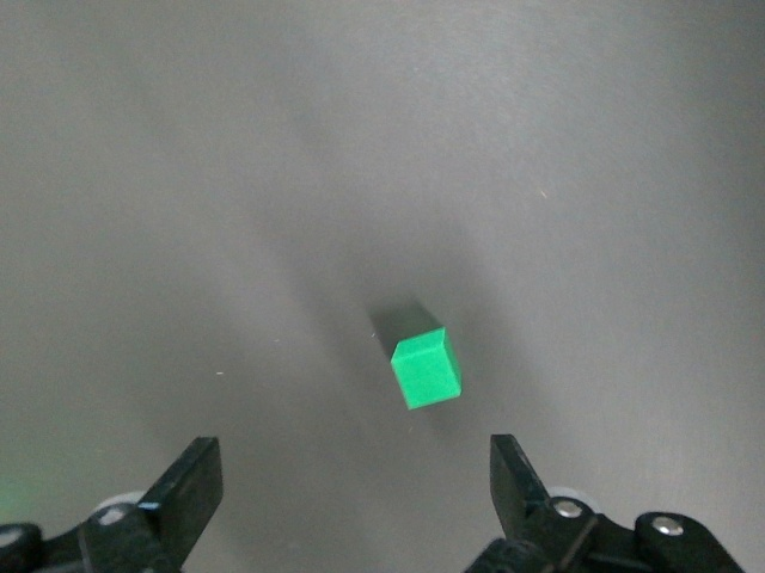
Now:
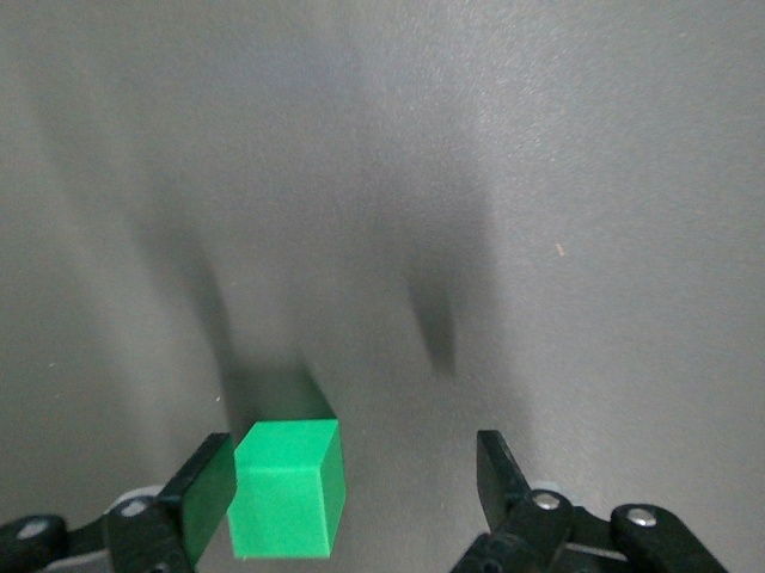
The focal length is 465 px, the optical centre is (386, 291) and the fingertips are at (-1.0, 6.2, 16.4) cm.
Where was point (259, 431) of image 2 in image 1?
[402, 343]
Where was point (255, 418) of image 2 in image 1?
[396, 339]
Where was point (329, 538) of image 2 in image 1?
[458, 384]
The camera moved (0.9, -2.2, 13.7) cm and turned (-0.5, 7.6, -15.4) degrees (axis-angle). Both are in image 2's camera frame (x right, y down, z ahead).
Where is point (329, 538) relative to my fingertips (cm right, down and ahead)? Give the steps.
In image 1: (458, 384)
Lens distortion: small
With the camera's turn undone = (458, 384) rotated by (0.5, -7.6, 15.4) degrees = (370, 387)
Parallax in y = 387 - 538 = -151 px
Pixels from centre = 387 - 291 = 96 px
Depth = (focal length * move down - pixels from centre * move ahead) / parallax = (465 * (-2.2) - 96 * 13.7) / (-151) = (-1023 - 1315.2) / (-151) = -2338.2 / (-151) = 15.5 cm
Right of the camera = (x - centre x) * depth / focal length = (329 - 386) * 15.5 / 465 = -1.9 cm
Down from the camera = (y - centre y) * depth / focal length = (538 - 291) * 15.5 / 465 = 8.2 cm
Offset = (right, down, depth) - fingertips = (-1.9, 8.2, 15.5) - (-1.0, 6.2, 16.4) = (-0.9, 2.0, -0.9) cm
Would the fingertips close on that exact spot? no
